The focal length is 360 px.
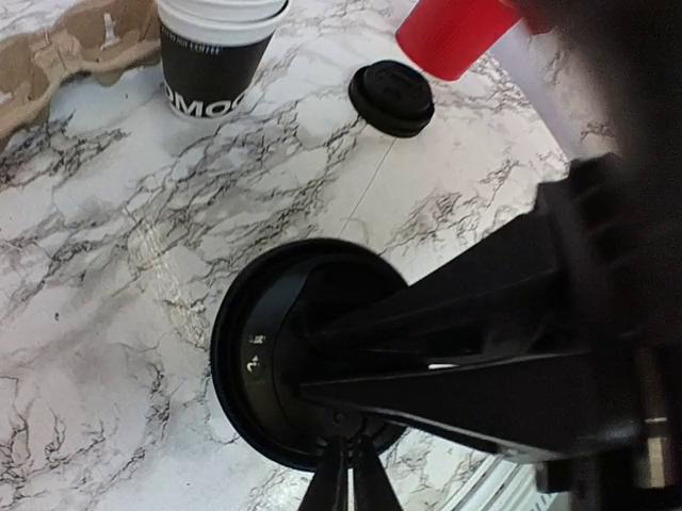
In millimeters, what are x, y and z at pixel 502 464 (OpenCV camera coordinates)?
(144, 188, 278)

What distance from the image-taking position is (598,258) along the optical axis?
0.071 meters

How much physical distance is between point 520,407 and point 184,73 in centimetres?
24.9

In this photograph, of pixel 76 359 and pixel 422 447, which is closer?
pixel 76 359

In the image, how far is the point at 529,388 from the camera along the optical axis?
0.214 feet

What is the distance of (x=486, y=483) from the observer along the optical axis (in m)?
0.265

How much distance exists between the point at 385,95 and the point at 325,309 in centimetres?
26.1

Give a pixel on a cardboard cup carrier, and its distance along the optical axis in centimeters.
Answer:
(64, 58), 17.9 centimeters

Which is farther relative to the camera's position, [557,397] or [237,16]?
[237,16]

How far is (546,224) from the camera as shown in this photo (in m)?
0.081

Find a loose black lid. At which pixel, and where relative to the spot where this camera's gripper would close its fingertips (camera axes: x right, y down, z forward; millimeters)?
[391, 98], offset (40, -207, 220)

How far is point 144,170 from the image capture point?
226 millimetres

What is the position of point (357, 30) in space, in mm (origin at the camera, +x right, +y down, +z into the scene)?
(12, -280, 372)

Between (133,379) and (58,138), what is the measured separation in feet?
0.621

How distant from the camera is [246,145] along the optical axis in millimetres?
266

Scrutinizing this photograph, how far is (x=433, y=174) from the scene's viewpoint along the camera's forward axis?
341mm

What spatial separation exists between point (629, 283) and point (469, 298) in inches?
1.58

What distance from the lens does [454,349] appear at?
119 mm
